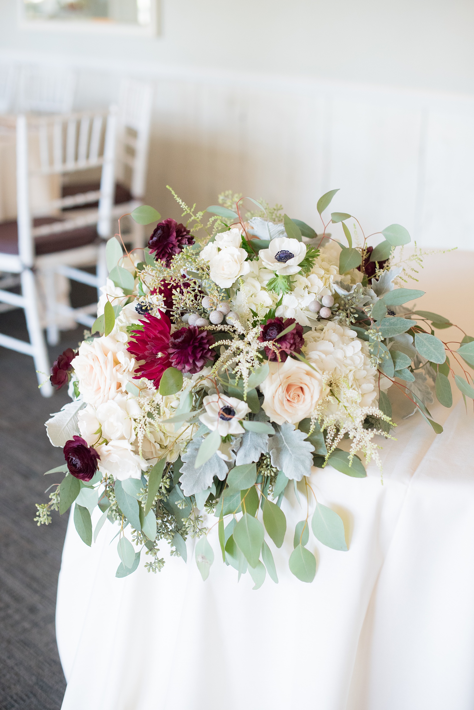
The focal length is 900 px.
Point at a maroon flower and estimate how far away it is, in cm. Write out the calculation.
Location: (151, 347)
Edges: (148, 379), (154, 316)
Apparent size = sqrt((154 - 148)**2 + (379 - 316)**2) = 63 px
Actual size ~ 9.5 cm
Depth = focal length * actual size / apparent size = 900 * 9.5 / 63 = 135.7 cm
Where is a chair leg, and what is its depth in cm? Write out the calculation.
Location: (35, 331)
Edges: (26, 269), (47, 395)
Apparent size = sqrt((47 - 26)**2 + (395 - 269)**2) = 128 px
Actual size ~ 38.7 cm
Depth = focal length * actual size / apparent size = 900 * 38.7 / 128 = 272.1 cm
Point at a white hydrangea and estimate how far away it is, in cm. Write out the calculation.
Location: (345, 365)
Edges: (318, 327), (372, 406)
Apparent size = sqrt((372 - 318)**2 + (406 - 327)**2) = 96 px
Actual size ~ 14.5 cm
Depth = focal length * actual size / apparent size = 900 * 14.5 / 96 = 135.9 cm
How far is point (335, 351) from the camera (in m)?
1.364
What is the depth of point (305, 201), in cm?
336.4
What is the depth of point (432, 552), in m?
1.371
